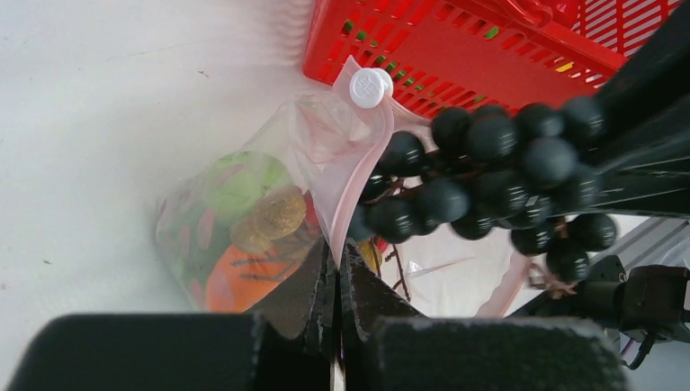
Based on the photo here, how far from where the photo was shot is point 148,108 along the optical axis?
400 mm

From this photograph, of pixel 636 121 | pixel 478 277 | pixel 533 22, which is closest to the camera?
pixel 636 121

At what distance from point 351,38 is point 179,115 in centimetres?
19.5

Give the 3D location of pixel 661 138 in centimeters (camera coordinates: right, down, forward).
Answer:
(10.9, -2.0, 13.4)

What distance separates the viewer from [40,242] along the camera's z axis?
0.34 meters

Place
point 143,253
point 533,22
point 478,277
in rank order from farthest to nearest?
point 478,277 > point 143,253 > point 533,22

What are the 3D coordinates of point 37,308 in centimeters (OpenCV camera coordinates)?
(-26.7, 9.8, 33.5)

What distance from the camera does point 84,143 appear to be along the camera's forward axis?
1.223ft

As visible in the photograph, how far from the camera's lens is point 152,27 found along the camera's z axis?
417 mm

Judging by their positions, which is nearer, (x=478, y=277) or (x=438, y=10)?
(x=438, y=10)

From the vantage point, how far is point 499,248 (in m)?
0.53

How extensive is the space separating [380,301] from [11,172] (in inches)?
16.00

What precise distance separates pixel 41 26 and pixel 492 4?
0.41 m

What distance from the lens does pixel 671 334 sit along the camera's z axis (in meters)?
0.45

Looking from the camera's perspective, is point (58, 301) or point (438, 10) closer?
point (438, 10)

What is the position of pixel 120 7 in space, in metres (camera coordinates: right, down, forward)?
(-0.236, -0.197, 0.411)

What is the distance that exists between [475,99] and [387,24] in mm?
147

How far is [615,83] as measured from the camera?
15.0 centimetres

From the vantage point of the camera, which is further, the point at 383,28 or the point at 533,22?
the point at 383,28

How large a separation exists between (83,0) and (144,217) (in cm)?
23.4

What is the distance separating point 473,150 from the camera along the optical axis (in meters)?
0.15

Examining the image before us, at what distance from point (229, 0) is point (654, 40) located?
43.1 cm

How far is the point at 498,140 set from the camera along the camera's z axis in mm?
150
